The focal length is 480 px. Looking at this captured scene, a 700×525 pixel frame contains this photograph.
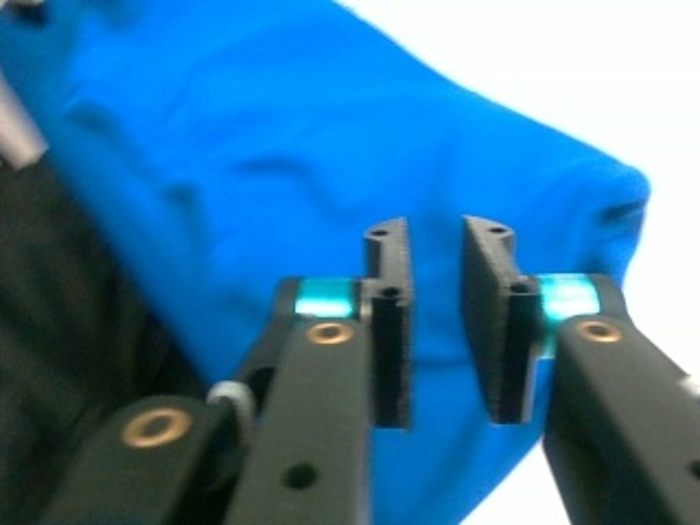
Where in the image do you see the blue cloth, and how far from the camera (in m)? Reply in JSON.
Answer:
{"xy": [252, 143], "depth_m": 0.223}

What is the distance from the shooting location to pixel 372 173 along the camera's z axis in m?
0.208

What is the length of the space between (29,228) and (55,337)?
86 mm

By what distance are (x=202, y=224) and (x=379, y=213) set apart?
0.073m

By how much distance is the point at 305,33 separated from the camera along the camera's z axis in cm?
25.1

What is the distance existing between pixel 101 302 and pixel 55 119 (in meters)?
0.141

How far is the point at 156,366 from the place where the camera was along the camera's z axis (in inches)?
13.64

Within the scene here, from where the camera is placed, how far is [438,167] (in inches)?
8.13

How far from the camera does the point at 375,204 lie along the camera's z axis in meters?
0.201

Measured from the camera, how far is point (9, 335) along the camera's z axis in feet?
0.916

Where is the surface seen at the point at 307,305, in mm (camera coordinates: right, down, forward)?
(-7, 8, 85)

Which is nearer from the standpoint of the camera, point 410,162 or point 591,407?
point 591,407

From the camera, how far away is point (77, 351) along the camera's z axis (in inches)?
11.91

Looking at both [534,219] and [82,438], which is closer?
[534,219]

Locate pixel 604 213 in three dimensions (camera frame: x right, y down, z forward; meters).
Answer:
(0.099, -0.019, 0.177)

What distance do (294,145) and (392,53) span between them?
7.7 cm

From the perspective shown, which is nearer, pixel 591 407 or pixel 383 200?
pixel 591 407

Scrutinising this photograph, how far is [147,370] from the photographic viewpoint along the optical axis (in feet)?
1.117
